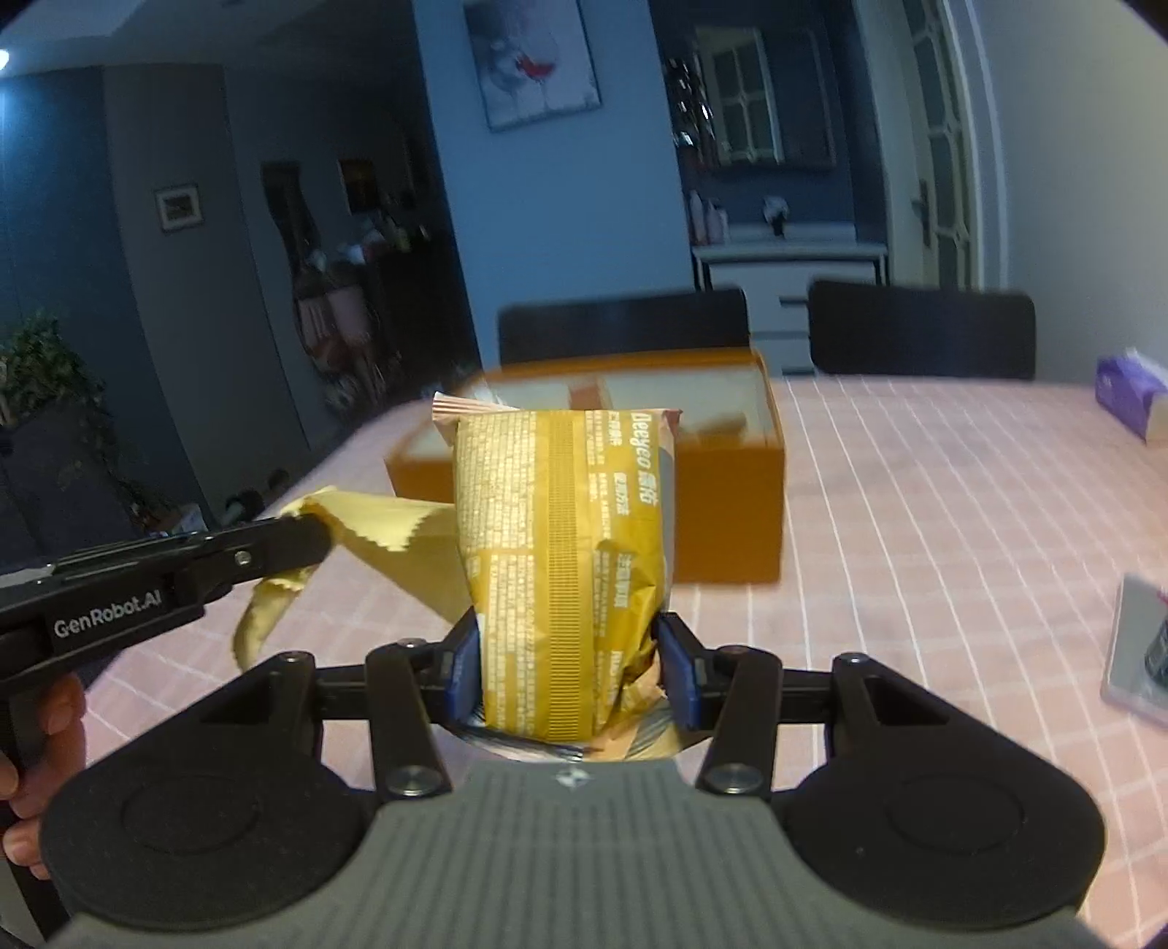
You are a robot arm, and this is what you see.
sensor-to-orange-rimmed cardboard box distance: 340 mm.
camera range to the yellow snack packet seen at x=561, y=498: 135 mm.
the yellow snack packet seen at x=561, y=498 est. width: 50 mm.
